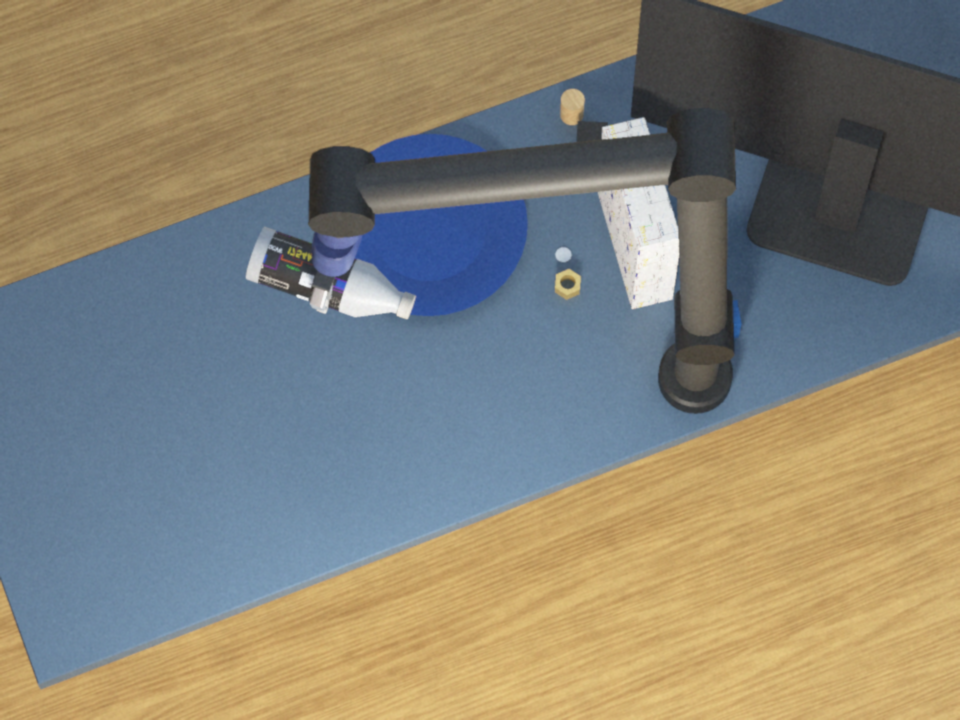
**Question:** How much distance separates the camera from the bottle at <299, 273> in feet?
**Answer:** 11.9

**Question:** What's the depth of the nut at <571, 277> in this frame in feet?
**Answer:** 13.2

**Question:** Which is farther out, the cylinder at <572, 106> or the spot at <694, 177>?
**Answer:** cylinder at <572, 106>

**Question:** Please compute the straight-line distance between the box at <642, 232> and the spot at <298, 271>. I need it in feet.
**Answer:** 1.5

**Question:** Is the spot at <433, 212> farther from the camera than the spot at <634, 179>? Write 1 for yes and 0 for no.
**Answer:** 1

**Question:** Depth of the box at <642, 232> from the viewer in feet?
**Answer:** 12.5

